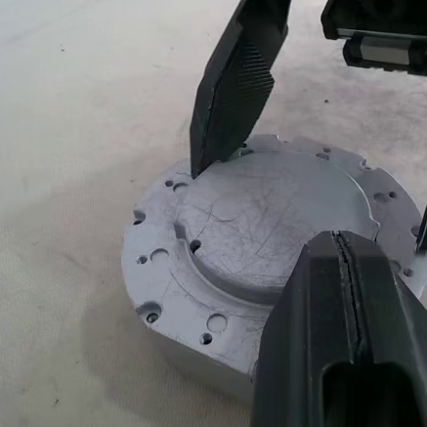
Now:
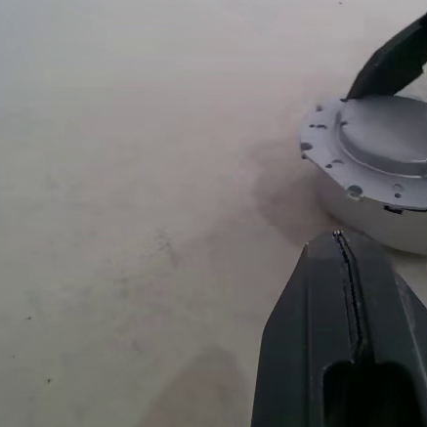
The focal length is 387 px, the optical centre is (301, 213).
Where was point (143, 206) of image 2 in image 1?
out of view
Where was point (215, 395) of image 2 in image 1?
out of view
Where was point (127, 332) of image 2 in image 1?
out of view
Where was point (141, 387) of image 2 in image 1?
out of view
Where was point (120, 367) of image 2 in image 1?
out of view
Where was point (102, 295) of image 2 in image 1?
out of view
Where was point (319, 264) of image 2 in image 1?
on the gripper
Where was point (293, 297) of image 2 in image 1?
on the gripper
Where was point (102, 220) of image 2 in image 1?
out of view
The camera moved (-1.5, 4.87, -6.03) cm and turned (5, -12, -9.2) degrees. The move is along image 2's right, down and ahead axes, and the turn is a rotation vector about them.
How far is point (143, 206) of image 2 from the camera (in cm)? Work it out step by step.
Match in image 1: out of view, so can't triangulate
Depth by eye ~ 18.1 cm
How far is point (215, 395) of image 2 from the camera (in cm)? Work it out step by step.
Match in image 1: out of view, so can't triangulate
Depth by eye ~ 12.0 cm
